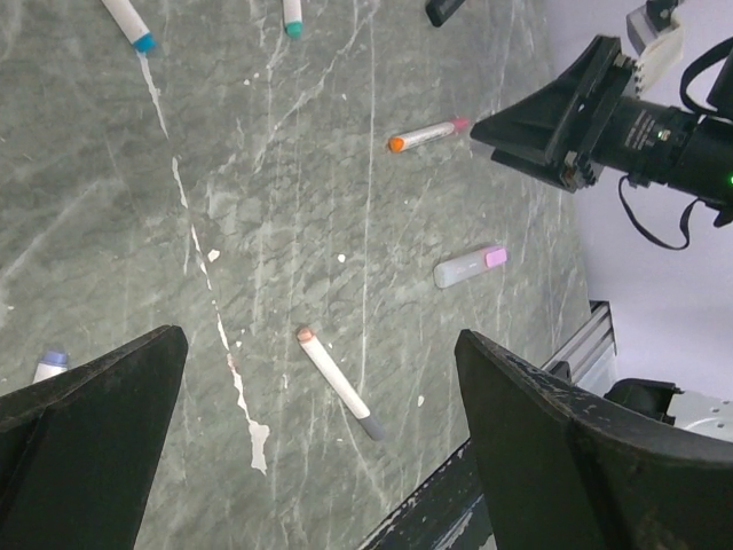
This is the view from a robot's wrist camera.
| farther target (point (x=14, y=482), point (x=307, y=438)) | point (x=307, y=438) |
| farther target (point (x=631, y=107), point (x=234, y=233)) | point (x=631, y=107) |
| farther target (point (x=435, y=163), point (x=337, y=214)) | point (x=435, y=163) |
